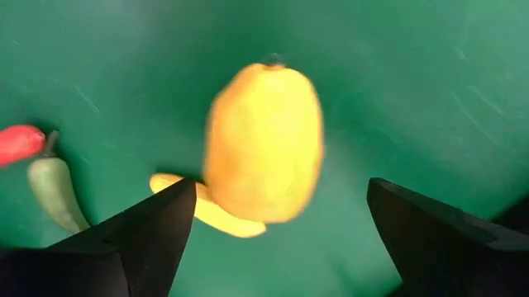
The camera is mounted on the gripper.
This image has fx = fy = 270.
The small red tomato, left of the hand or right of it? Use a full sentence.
From the hand's current position, the small red tomato is to the left.
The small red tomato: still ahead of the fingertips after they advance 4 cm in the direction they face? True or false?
False.
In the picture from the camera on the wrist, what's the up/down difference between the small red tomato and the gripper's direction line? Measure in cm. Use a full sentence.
Looking through the wrist camera, the vertical separation between the gripper's forward line and the small red tomato is 1.5 cm up.
